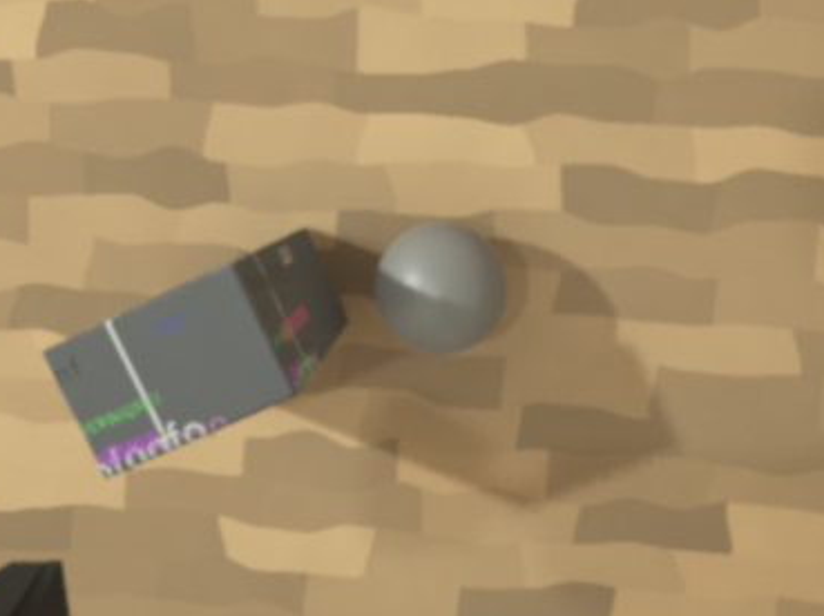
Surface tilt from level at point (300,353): 90 degrees
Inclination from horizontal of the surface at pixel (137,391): 0 degrees
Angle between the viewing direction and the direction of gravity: 11 degrees
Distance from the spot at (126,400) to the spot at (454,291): 8 centimeters
